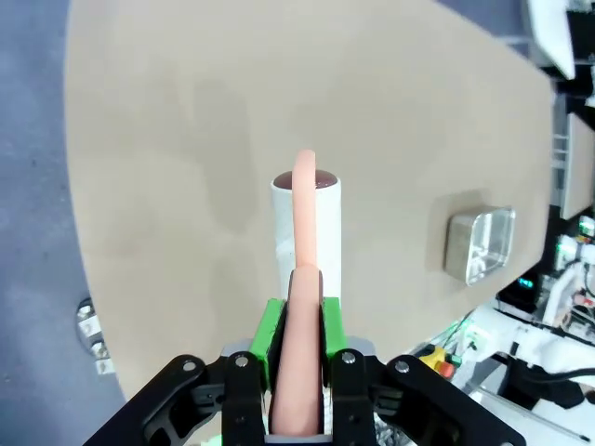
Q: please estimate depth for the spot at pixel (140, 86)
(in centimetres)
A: 25.9
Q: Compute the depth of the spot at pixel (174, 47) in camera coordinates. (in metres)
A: 0.264
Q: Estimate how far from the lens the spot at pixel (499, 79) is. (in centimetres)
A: 57.6
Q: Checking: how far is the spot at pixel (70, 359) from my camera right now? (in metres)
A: 0.949
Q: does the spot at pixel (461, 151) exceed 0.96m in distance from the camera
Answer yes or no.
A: no
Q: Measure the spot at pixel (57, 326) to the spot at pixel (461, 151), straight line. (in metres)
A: 1.255
